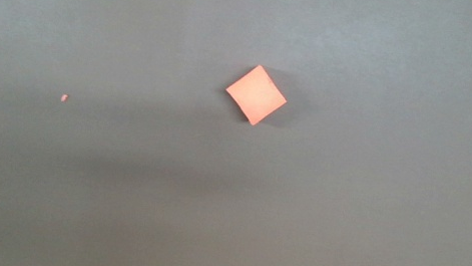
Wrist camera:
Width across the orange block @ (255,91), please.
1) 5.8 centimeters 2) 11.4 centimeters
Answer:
1) 5.8 centimeters
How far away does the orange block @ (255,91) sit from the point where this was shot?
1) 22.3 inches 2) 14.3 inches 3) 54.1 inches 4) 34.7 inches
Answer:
1) 22.3 inches
